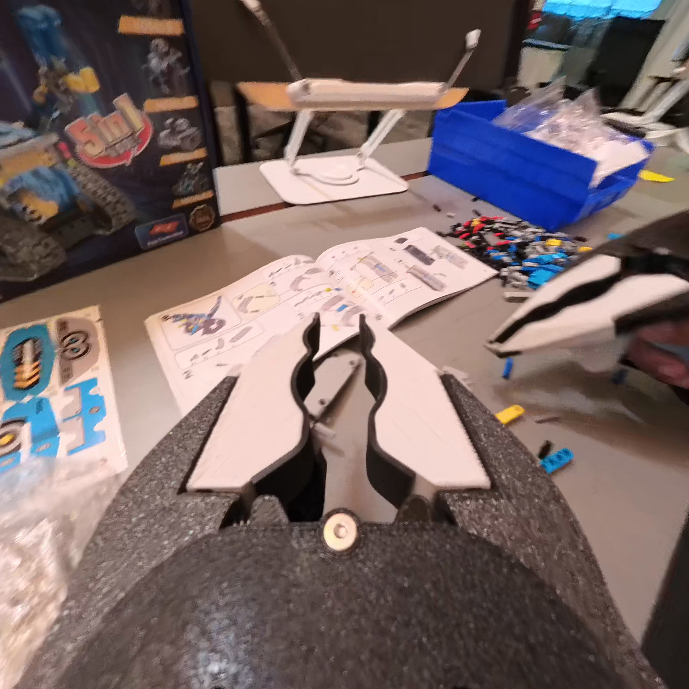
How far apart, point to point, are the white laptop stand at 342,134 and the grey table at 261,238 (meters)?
approx. 3.074 m
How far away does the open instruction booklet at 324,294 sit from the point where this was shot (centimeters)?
approx. 27.4 cm
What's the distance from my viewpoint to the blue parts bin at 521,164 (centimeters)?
approx. 43.0 cm
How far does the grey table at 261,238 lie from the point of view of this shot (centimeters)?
approx. 36.2 cm
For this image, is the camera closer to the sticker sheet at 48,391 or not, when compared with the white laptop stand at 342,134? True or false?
true
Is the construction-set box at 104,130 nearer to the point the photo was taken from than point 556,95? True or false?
true
